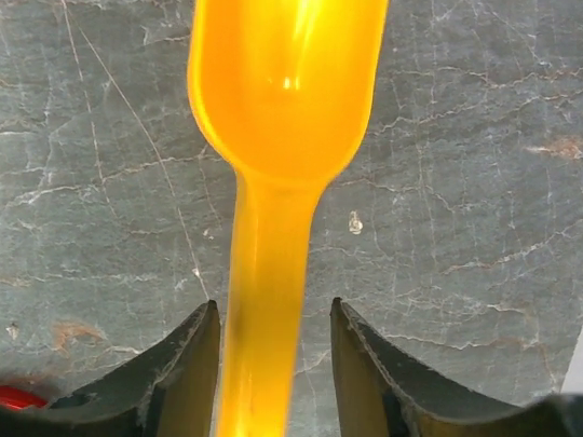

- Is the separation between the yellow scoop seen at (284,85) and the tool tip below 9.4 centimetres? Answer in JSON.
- {"result": true}
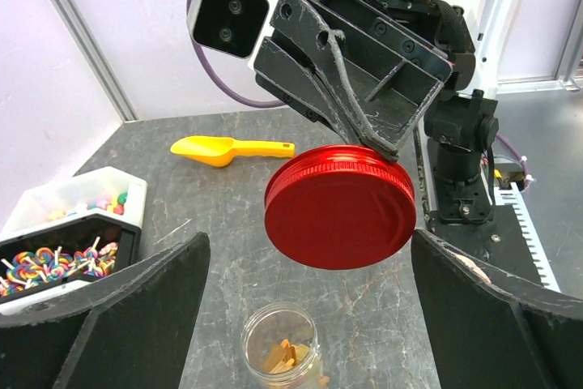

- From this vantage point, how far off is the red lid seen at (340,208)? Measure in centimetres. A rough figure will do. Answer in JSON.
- {"result_cm": 14}
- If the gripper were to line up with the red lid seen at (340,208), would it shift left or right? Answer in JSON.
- {"result": "right"}
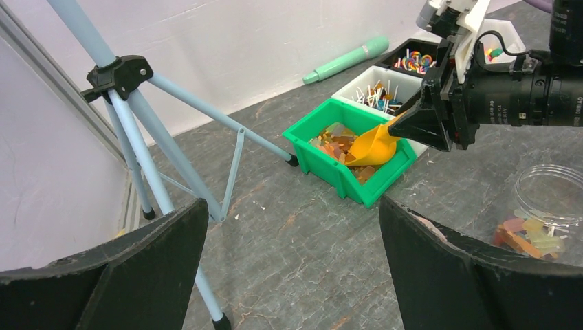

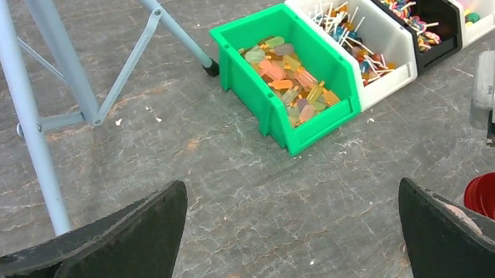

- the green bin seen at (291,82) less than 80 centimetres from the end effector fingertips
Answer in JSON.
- {"result": true}
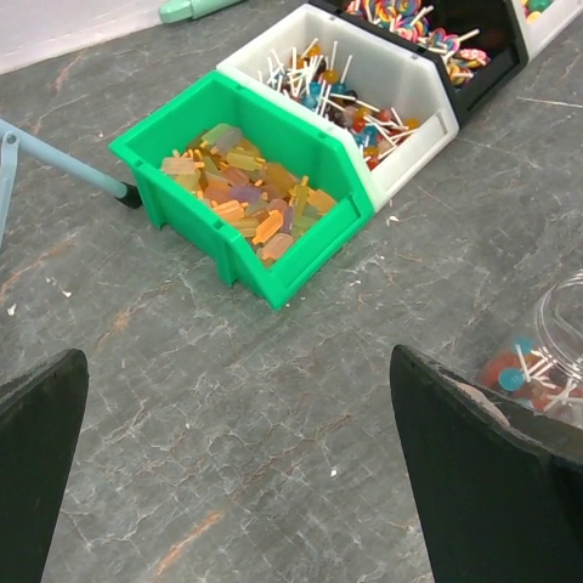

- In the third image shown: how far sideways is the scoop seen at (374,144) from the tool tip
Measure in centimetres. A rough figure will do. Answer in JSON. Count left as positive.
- {"left_cm": -11}
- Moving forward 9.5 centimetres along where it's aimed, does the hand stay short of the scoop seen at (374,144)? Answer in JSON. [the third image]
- {"result": true}
